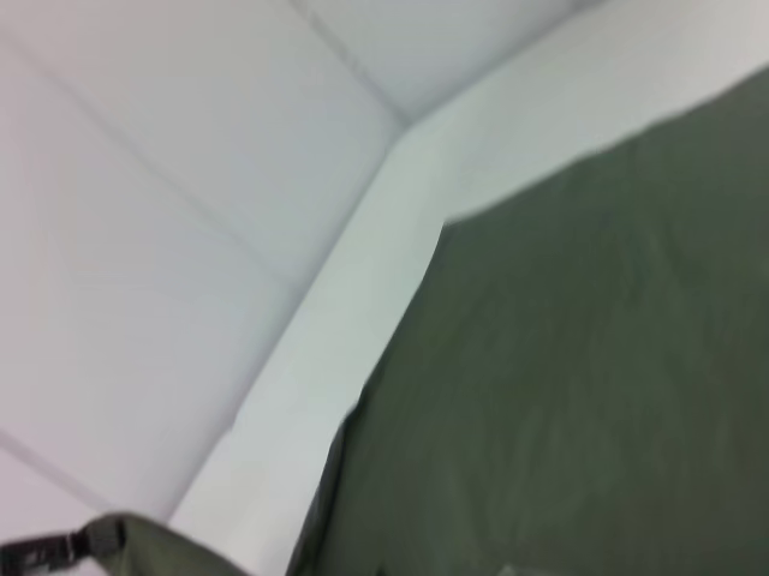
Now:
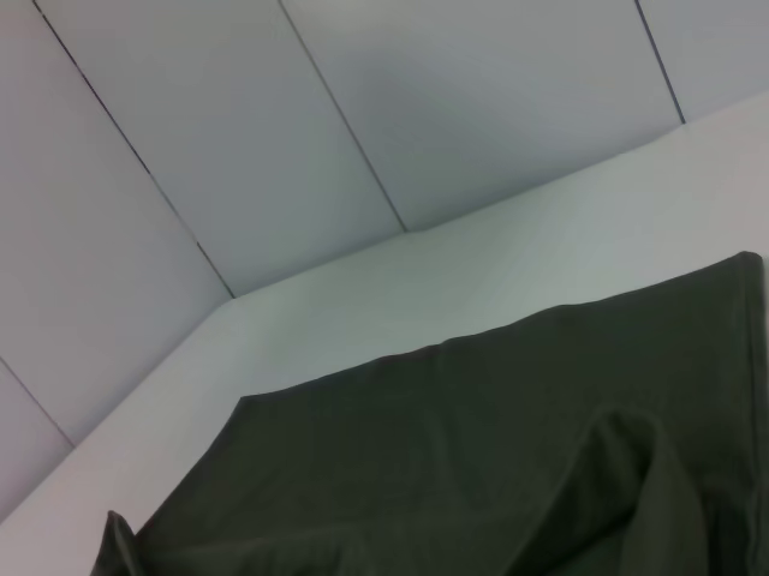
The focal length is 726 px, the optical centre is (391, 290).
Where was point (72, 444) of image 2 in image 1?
[302, 288]
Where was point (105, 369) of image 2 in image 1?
[312, 218]
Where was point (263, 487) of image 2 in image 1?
[485, 301]
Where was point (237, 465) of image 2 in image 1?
[455, 284]
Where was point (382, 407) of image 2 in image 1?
[588, 209]
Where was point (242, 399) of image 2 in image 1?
[445, 222]
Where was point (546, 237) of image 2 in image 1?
out of view
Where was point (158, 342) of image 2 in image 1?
[351, 185]
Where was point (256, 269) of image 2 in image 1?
[426, 94]
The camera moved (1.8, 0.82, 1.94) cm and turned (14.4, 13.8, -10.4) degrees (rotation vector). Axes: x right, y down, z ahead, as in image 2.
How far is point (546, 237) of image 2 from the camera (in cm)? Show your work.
In image 1: out of view, so can't triangulate
Estimated depth ≈ 77.3 cm
